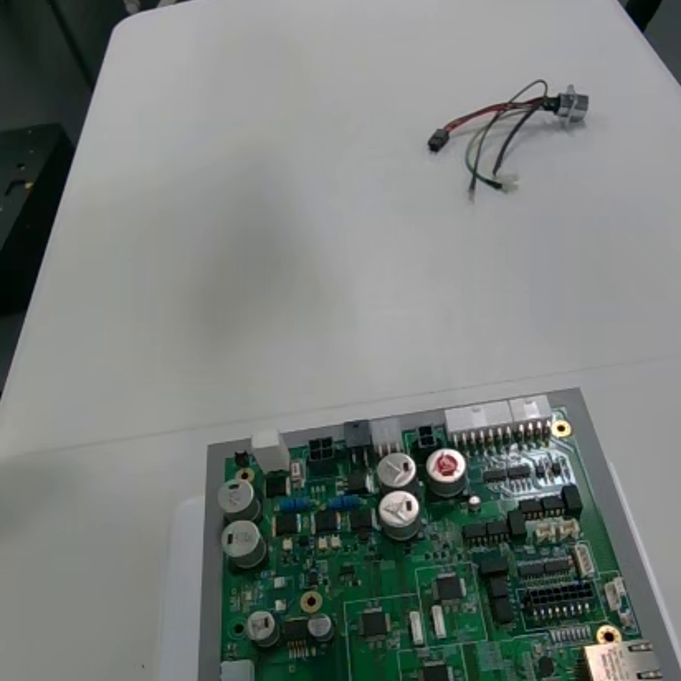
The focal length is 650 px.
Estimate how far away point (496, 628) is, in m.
0.266
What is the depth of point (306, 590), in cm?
28.9
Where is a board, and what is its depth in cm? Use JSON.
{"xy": [523, 590], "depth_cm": 27.2}
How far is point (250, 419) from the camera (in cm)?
52.7
